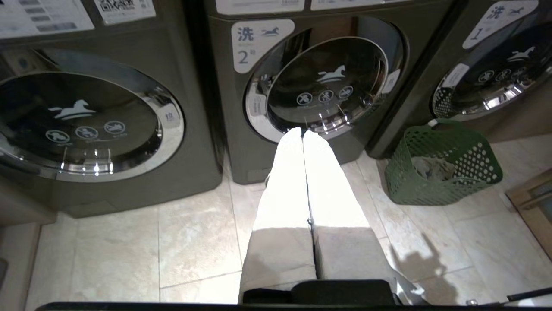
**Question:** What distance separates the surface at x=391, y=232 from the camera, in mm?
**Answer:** 1300 mm

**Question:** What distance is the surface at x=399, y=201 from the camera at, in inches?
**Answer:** 53.0 in

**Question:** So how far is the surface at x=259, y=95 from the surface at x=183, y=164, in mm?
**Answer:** 434 mm

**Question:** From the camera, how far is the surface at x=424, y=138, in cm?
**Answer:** 129.5 cm

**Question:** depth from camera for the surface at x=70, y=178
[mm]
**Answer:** 944 mm

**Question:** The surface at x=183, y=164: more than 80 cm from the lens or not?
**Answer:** Yes

